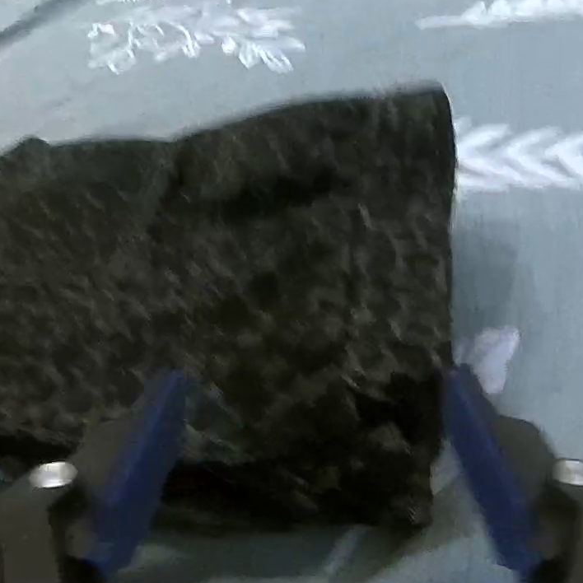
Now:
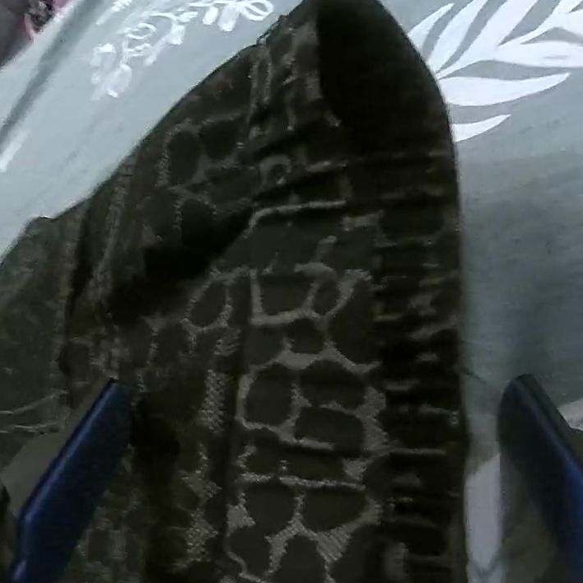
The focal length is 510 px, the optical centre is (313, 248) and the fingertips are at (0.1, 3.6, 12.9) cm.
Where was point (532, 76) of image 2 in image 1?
[485, 180]
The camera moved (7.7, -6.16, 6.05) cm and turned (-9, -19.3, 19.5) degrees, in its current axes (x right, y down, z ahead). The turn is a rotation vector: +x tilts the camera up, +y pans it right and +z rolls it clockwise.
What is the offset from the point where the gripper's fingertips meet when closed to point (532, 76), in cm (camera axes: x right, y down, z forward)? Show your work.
Match in image 1: (485, 180)
Lens distortion: too large to triangulate
Depth by eye ≈ 15.1 cm
Right of the camera ≈ 7.3 cm
Down from the camera ≈ -5.7 cm
From the fingertips = (right, down, depth) - fingertips = (7.3, -5.7, 15.1) - (0.1, 3.6, 12.9) = (7.2, -9.3, 2.2) cm
Between the fingers? no
